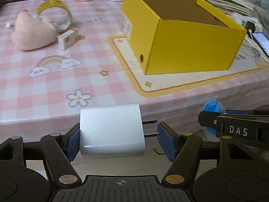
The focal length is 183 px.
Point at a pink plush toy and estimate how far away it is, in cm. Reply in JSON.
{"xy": [34, 33], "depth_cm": 34.2}
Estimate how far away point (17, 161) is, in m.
0.07
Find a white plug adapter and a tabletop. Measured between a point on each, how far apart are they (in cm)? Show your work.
White plug adapter: pixel (112, 132), depth ~ 13.1 cm
Tabletop: pixel (24, 99), depth ~ 27.5 cm
Difference across the image ~ 15.8 cm
Depth difference = 27.5 - 13.1 = 14.4 cm
Distance = sqrt(difference across the image**2 + depth difference**2) = sqrt(15.8**2 + 14.4**2) = 21.4 cm
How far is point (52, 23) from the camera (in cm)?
38.1
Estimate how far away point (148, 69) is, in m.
0.36
